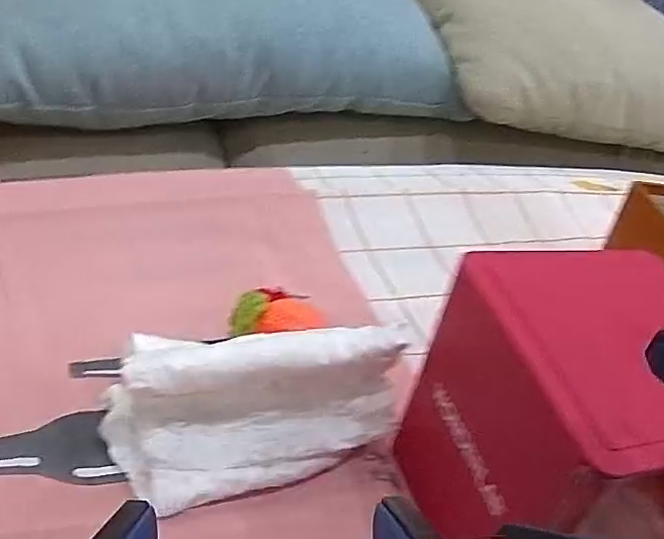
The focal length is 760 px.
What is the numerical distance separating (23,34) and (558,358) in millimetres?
435

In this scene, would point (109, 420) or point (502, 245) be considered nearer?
point (109, 420)

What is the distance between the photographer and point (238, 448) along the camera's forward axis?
32.4 centimetres

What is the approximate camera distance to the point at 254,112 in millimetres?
597

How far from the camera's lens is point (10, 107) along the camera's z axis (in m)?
0.497

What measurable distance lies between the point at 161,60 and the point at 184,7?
53 millimetres

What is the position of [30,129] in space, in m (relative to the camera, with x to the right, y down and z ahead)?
(-0.227, -0.110, 0.536)

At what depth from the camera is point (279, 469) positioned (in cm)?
32.6

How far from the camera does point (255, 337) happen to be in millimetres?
325

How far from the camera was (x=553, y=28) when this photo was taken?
2.227ft

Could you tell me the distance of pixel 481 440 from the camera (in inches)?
11.14

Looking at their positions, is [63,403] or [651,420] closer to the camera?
[651,420]

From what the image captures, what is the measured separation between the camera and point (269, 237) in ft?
1.570

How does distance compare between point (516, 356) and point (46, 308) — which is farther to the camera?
point (46, 308)

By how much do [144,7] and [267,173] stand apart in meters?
0.162

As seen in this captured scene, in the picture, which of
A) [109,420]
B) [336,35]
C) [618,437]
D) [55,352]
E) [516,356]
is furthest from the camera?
[336,35]

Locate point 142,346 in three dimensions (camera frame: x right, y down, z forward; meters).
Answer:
(-0.087, 0.035, 0.339)

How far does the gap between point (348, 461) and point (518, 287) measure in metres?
0.122

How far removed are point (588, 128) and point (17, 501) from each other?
1.915 feet

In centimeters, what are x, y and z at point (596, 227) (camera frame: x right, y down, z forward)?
(21.3, -3.7, 58.1)

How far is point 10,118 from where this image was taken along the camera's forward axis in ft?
1.663

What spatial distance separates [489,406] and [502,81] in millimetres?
419

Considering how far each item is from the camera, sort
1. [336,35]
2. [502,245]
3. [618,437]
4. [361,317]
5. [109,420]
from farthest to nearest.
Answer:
[336,35] > [502,245] > [361,317] > [109,420] > [618,437]
